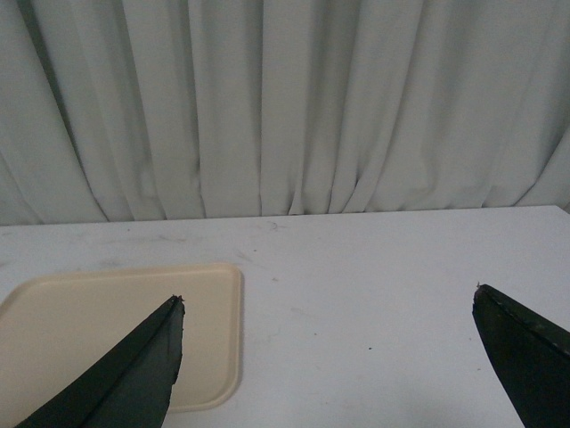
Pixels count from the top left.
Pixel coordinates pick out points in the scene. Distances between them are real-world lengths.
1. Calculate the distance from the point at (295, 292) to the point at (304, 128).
23.9 cm
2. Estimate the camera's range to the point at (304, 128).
52.8 cm
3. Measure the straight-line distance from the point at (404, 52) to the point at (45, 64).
48.8 cm
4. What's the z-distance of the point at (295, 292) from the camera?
47.6 cm
